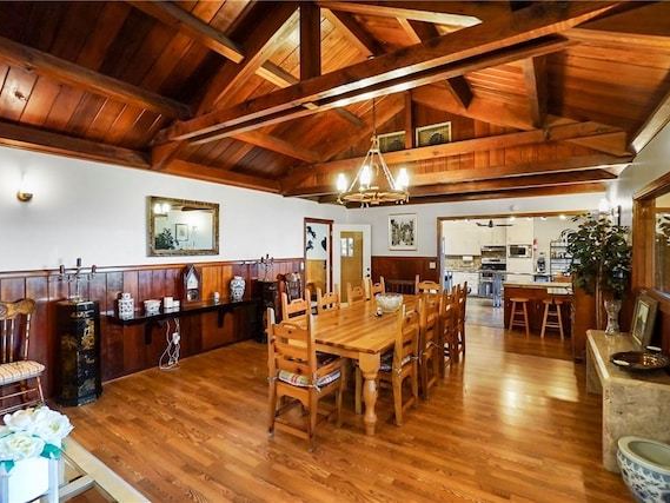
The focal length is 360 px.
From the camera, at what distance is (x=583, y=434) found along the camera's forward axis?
283 cm

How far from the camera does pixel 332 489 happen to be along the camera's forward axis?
2.20m

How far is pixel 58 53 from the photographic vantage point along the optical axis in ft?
9.06

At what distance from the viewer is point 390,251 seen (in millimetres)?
8085

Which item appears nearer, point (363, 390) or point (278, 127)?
point (363, 390)

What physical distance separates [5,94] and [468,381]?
16.7 feet

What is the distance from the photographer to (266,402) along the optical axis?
3.43 metres

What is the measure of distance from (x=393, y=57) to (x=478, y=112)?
2379 millimetres

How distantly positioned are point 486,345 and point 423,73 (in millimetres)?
4152

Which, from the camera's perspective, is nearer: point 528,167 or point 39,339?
point 39,339

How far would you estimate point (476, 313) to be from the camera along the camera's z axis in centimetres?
786

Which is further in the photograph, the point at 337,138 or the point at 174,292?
the point at 337,138

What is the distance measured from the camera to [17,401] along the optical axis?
10.8 ft

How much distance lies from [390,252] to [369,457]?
5818 millimetres

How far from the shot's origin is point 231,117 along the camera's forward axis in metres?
3.26

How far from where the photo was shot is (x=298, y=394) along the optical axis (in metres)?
2.71

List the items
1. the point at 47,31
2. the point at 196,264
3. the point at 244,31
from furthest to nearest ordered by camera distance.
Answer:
the point at 196,264
the point at 244,31
the point at 47,31

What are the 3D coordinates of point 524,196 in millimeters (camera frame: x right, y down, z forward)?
(3427, -1001, 6599)

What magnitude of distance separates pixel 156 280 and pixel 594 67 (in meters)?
4.75

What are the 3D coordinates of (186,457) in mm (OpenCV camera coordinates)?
(-1041, 1445, 2531)

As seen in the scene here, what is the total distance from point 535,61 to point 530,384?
3.06 m

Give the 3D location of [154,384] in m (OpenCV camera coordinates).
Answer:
(-1.95, 1.44, 3.89)

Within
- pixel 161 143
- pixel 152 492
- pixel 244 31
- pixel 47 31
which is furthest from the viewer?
pixel 161 143
